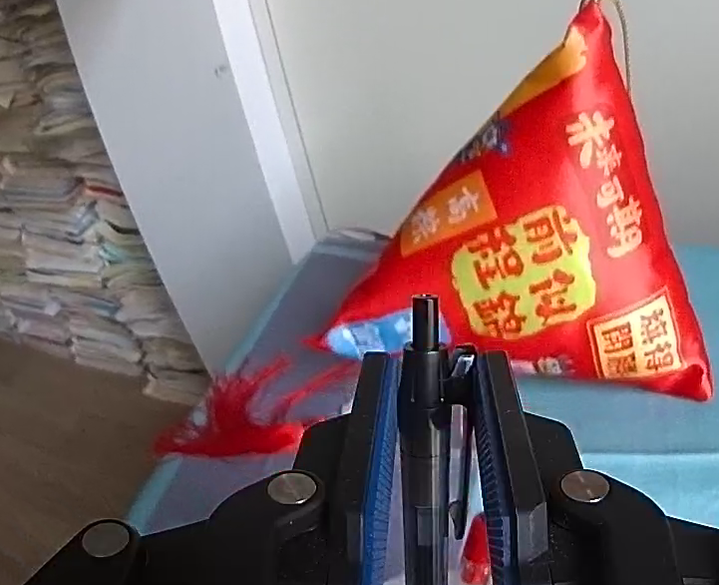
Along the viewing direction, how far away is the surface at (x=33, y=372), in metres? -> 1.311 m.
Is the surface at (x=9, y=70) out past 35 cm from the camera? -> Yep.
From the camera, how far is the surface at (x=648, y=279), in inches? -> 10.6 in.
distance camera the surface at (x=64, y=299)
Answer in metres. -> 1.175 m.
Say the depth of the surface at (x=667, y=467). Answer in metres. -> 0.267 m.
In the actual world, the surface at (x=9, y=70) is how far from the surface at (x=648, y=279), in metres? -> 0.974 m.
